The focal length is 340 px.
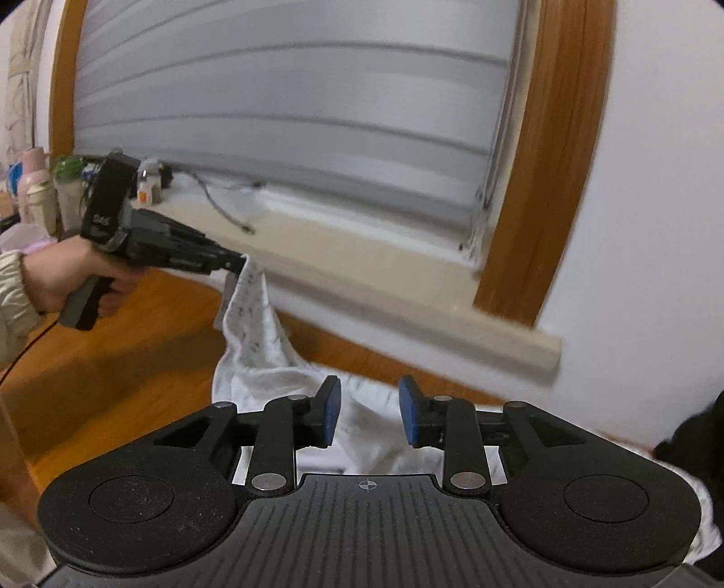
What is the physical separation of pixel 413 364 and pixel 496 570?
0.426 m

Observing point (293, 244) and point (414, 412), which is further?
point (293, 244)

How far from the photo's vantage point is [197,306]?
45.1cm

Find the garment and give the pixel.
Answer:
[253, 325]

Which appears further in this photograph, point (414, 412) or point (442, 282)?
point (442, 282)

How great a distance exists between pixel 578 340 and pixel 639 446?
8.62 inches

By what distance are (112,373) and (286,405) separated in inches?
14.46

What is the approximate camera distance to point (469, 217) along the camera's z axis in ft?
1.434

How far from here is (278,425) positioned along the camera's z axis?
79 mm

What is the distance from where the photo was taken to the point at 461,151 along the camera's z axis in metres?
0.427

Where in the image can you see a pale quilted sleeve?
[12,289]

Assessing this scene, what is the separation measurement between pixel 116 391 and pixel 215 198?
380 millimetres

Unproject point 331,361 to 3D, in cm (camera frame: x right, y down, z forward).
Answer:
(-4.9, 7.8, 43.1)

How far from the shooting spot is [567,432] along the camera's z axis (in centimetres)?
6.9

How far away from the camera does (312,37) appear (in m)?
0.427

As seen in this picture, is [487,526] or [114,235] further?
[114,235]

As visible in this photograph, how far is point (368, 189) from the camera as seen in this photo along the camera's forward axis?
1.656 ft

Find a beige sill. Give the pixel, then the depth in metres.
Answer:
[363,289], 0.412 metres

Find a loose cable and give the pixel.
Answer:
(226, 213)

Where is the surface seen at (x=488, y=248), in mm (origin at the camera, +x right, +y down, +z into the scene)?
(146, -64, 393)

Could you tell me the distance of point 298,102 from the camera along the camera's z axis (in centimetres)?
48.7
